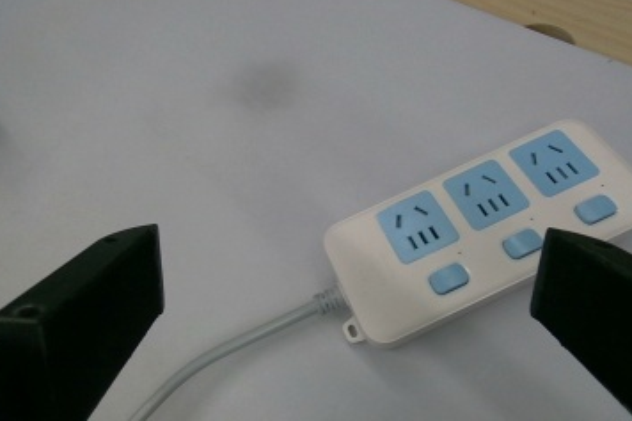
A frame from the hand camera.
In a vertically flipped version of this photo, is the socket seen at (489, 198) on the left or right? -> right
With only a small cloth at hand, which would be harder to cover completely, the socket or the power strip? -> the power strip
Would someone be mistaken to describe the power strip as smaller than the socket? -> yes
